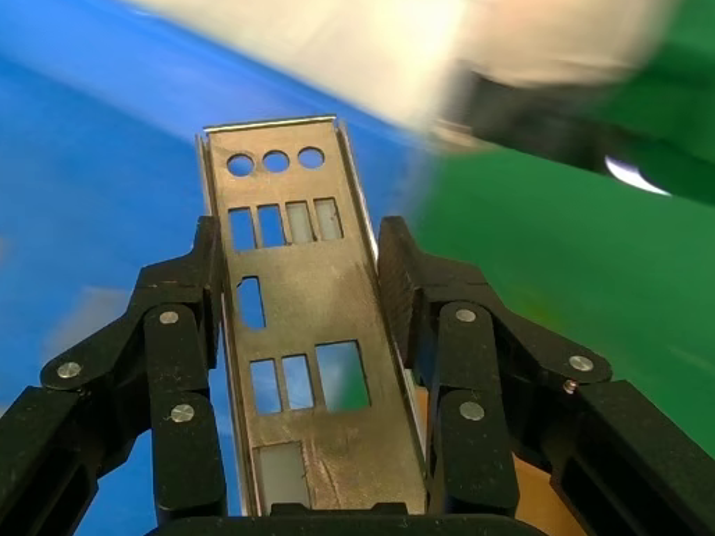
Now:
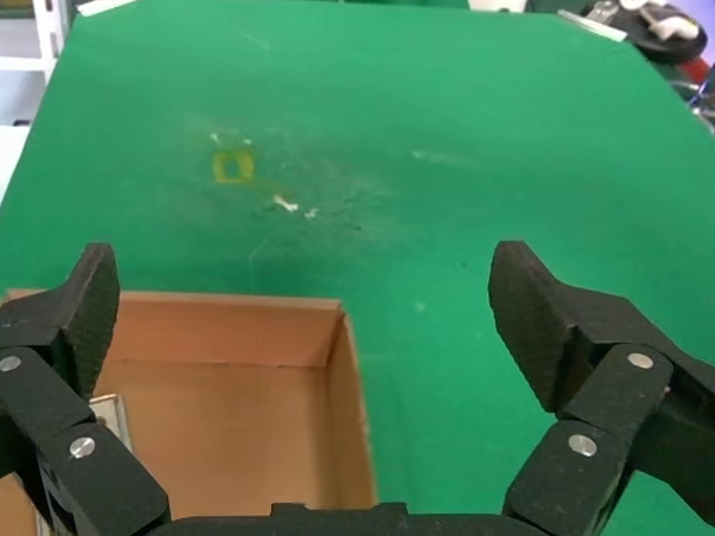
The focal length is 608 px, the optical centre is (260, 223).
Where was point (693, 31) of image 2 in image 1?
out of view
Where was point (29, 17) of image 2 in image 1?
hidden
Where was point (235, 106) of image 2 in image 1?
[539, 268]
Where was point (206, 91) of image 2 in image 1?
[519, 248]
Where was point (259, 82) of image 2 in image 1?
[561, 251]
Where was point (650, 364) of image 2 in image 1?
on the gripper
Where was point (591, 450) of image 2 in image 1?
on the gripper
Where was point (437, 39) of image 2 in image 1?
out of view
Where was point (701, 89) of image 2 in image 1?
out of view
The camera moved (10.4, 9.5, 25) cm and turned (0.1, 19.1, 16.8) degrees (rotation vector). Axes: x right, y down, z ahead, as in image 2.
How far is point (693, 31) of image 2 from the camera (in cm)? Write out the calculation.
In image 1: out of view, so can't triangulate
Depth by eye: about 153.4 cm
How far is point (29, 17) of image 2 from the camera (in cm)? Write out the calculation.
In image 1: hidden, so can't triangulate
Depth by eye: about 155.0 cm
